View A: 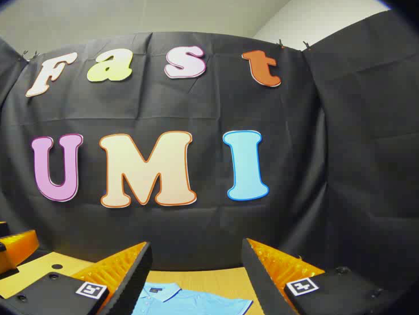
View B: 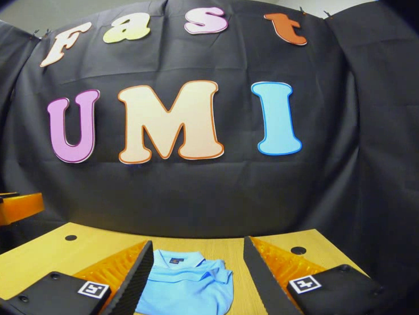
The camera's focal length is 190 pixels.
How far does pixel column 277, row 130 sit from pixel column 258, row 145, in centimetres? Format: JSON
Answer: {"answer_cm": 10}
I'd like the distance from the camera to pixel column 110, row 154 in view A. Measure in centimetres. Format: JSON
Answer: {"answer_cm": 59}
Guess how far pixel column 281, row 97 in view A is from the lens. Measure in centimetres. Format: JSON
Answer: {"answer_cm": 83}
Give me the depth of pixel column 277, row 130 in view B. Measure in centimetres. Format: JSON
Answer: {"answer_cm": 60}
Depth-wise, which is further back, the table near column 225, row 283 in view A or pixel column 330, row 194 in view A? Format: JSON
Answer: {"answer": "pixel column 330, row 194 in view A"}
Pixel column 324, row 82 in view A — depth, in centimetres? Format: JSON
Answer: {"answer_cm": 84}
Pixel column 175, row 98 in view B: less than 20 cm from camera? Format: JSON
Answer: {"answer": false}
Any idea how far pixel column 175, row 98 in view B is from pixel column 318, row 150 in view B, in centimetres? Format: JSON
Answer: {"answer_cm": 57}
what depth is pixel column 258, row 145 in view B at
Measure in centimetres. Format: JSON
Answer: {"answer_cm": 60}
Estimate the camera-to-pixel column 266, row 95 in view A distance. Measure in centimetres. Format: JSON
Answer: {"answer_cm": 81}
